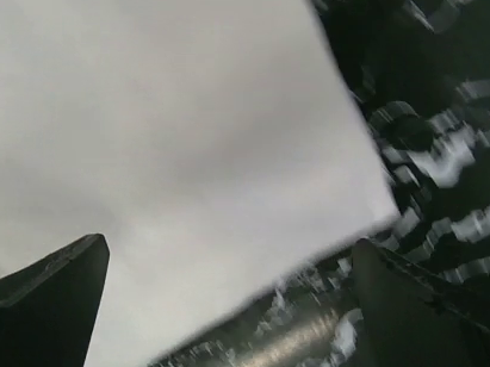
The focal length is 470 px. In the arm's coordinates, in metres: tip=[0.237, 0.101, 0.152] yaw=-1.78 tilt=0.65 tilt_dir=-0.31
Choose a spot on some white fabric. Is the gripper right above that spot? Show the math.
White fabric: pixel (116, 70)
Spot straight below the gripper: (216, 183)
Error right in the image ≈ -0.051 m
Error up in the image ≈ 0.059 m
Image right, in the arm's axes = (cos(yaw), sin(yaw)) = (cos(-1.78), sin(-1.78)) = (-0.208, -0.978)
Image up, in the arm's axes = (-sin(yaw), cos(yaw)) = (0.978, -0.208)
Move = error right × image right + error up × image up = -0.051 × (-0.208, -0.978) + 0.059 × (0.978, -0.208) = (0.068, 0.038) m
Target = tip + move = (0.237, 0.101) + (0.068, 0.038) = (0.305, 0.139) m
Length of the move = √(0.068² + 0.038²) = 0.078 m
Lined up (within 0.02 m)? 0.078 ≥ 0.02, so no
